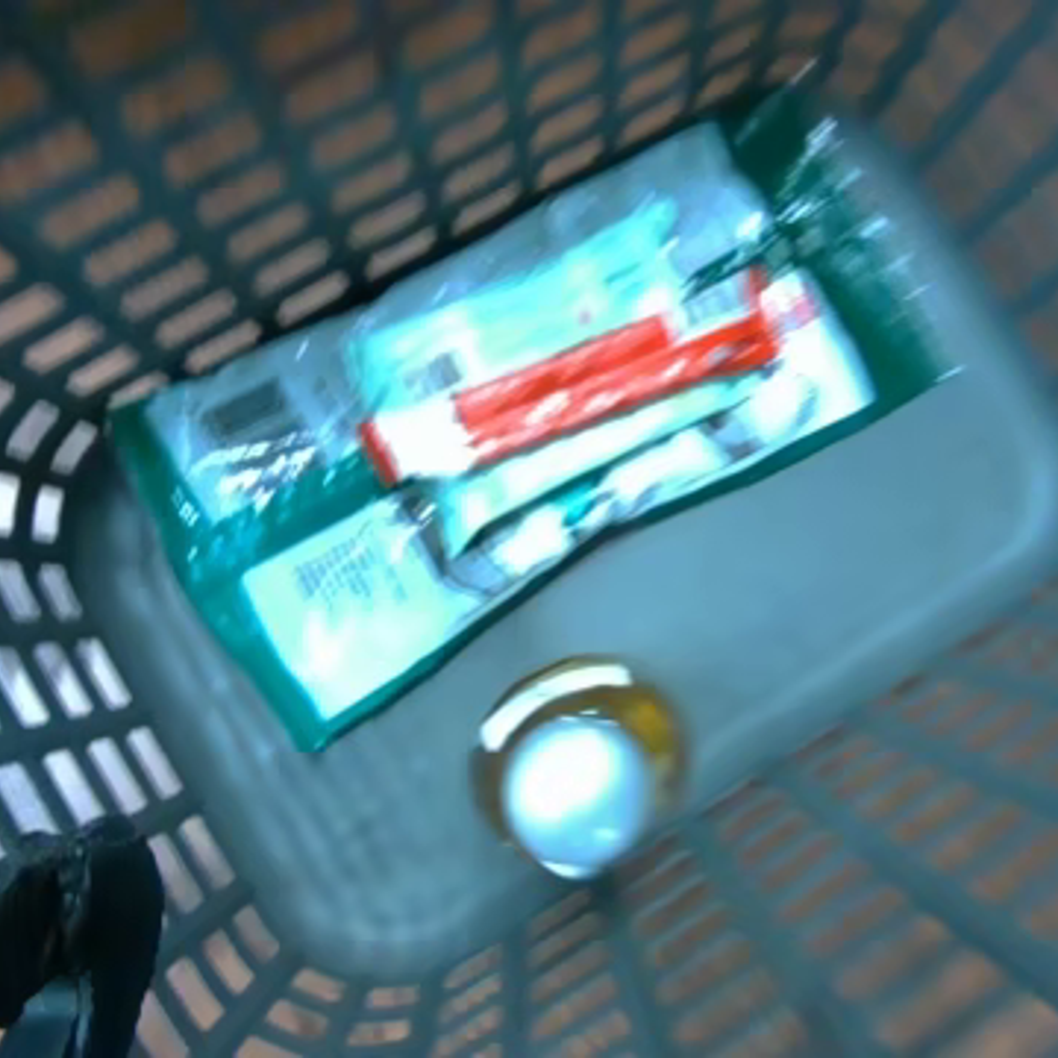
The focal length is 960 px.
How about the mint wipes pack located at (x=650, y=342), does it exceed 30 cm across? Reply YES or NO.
NO

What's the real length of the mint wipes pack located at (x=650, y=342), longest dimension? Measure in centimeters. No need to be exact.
30 cm

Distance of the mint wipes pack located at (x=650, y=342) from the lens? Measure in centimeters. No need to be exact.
34 cm

